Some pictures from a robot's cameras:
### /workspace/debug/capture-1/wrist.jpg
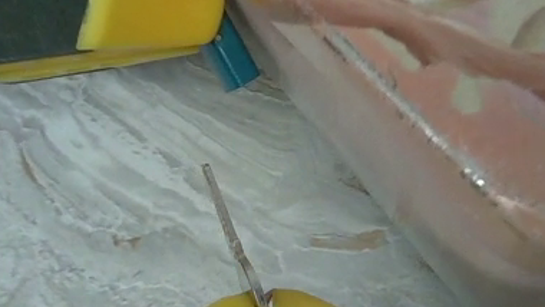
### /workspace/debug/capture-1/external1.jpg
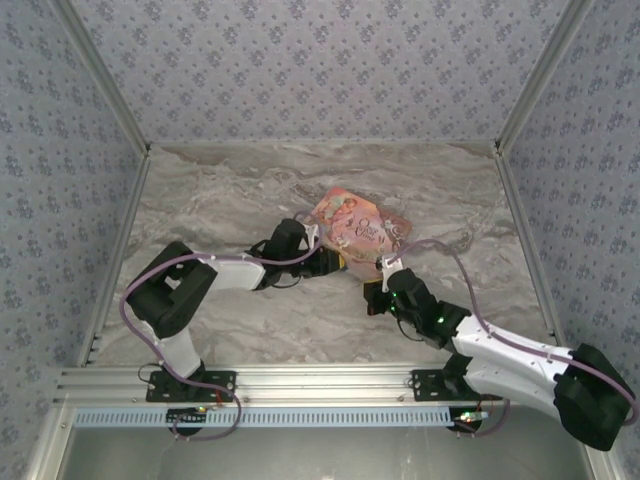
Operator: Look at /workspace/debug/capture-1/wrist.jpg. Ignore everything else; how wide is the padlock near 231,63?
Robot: 0.4 inches
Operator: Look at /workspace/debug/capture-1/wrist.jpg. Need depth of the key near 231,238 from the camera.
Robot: 7.4 inches
